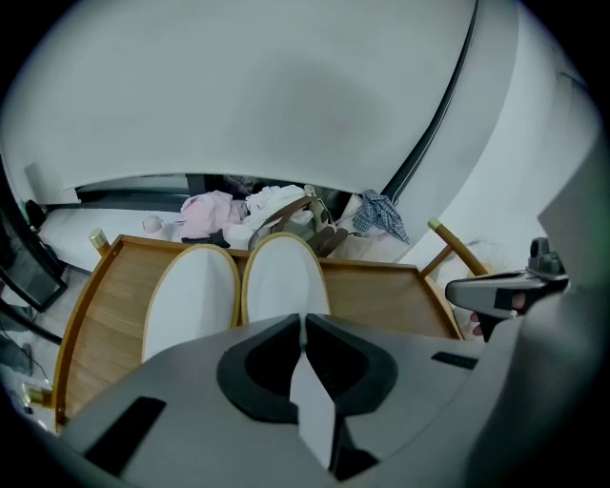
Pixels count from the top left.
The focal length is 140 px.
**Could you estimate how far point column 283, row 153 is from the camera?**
About 45.4 cm.

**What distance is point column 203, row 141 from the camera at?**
It's roughly 34.8 cm from the lens.

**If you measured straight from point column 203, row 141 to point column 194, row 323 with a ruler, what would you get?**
Estimated: 52.2 cm.

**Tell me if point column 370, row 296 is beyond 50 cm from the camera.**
Nope

